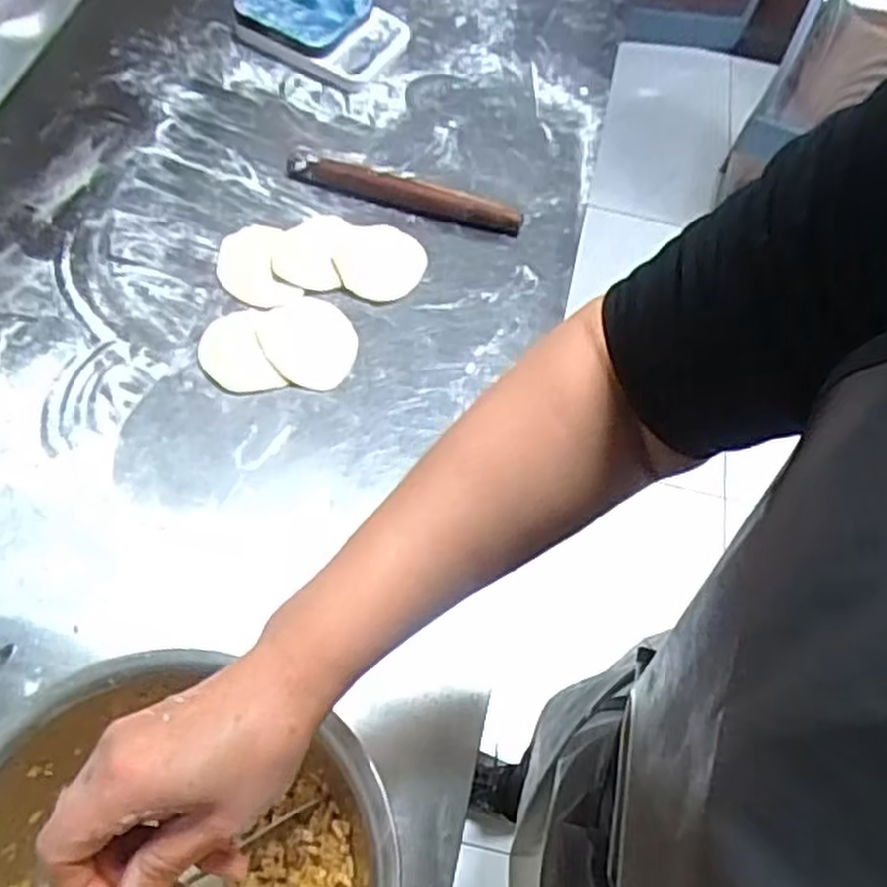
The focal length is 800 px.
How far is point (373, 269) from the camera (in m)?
0.811
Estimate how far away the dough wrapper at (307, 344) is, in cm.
75.7
